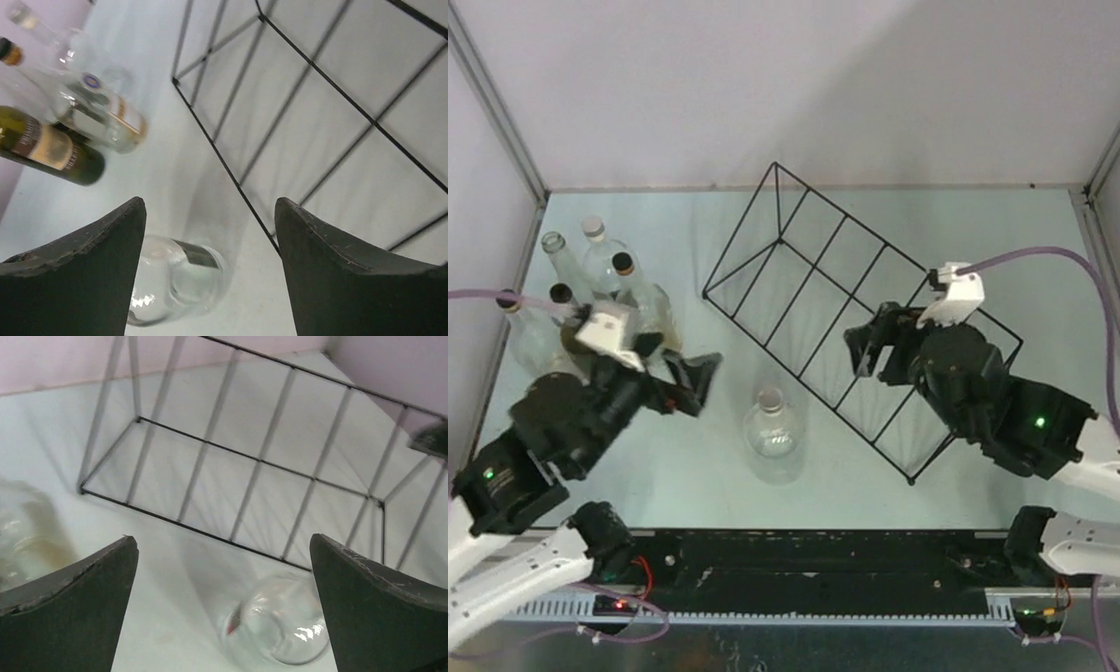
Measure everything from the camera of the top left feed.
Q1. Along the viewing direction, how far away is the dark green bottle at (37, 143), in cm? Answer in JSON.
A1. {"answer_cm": 43.5}

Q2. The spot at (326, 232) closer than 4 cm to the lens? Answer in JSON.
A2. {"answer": false}

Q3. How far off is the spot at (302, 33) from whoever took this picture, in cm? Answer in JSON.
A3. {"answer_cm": 49.3}

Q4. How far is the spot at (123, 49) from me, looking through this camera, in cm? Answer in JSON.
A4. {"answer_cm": 66.2}

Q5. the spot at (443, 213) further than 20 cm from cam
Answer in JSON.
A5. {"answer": true}

